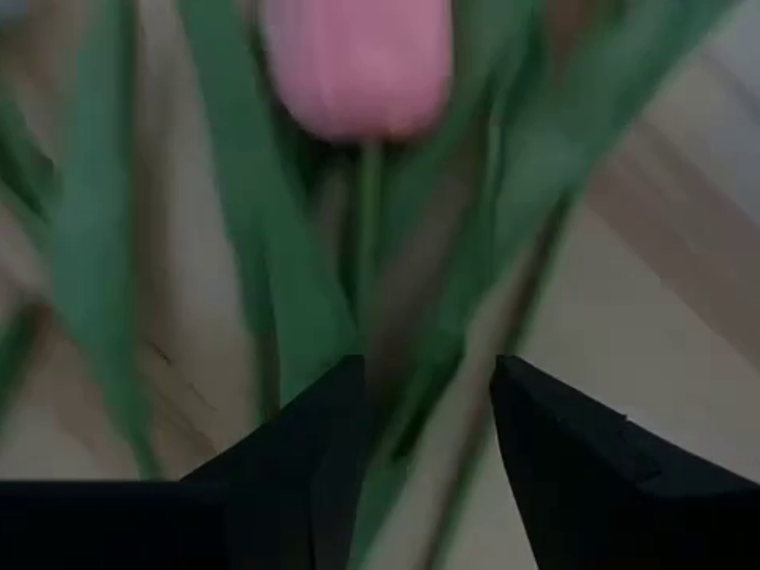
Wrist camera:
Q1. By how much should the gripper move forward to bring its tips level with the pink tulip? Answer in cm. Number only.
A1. 0.9

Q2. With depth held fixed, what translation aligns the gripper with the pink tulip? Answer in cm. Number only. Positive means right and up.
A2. (-1.6, 6.1)

